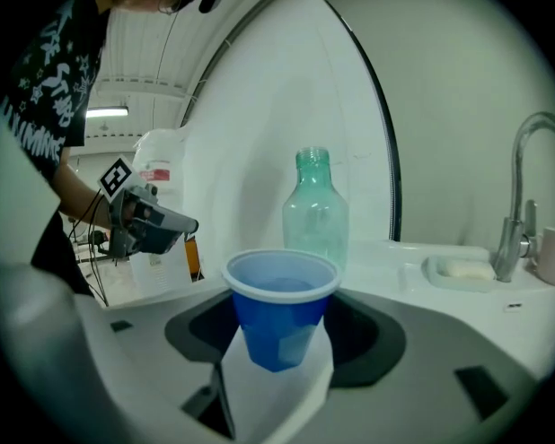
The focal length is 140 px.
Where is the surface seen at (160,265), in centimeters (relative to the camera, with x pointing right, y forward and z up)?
(-56.2, 51.5, -20.7)

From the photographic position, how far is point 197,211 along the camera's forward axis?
51.54 inches

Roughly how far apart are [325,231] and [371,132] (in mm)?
266

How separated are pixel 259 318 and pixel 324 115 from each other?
0.462 meters

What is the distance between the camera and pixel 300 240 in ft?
0.810

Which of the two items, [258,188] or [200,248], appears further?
[200,248]

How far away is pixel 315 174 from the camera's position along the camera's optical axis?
22.8cm

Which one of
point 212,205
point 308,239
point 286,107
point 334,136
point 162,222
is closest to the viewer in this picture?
point 162,222

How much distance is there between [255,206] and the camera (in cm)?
57.4

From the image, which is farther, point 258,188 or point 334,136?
point 258,188

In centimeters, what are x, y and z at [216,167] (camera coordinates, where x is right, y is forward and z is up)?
(-41.7, 84.9, 37.7)

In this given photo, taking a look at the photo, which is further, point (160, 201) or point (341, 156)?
point (160, 201)

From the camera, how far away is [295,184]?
0.418m

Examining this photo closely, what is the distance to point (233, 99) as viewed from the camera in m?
0.655

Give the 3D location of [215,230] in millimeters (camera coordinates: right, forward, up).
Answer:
(-464, 955, -61)

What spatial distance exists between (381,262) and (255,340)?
0.291 m

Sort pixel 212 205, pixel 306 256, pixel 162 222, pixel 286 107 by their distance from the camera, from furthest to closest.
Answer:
pixel 212 205
pixel 286 107
pixel 162 222
pixel 306 256

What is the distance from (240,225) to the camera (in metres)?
0.683

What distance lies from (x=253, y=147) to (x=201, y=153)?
889 mm

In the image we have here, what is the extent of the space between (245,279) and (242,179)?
610 millimetres

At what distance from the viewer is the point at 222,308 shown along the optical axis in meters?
0.069

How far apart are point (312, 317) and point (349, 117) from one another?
415 millimetres

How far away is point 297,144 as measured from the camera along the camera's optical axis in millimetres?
393
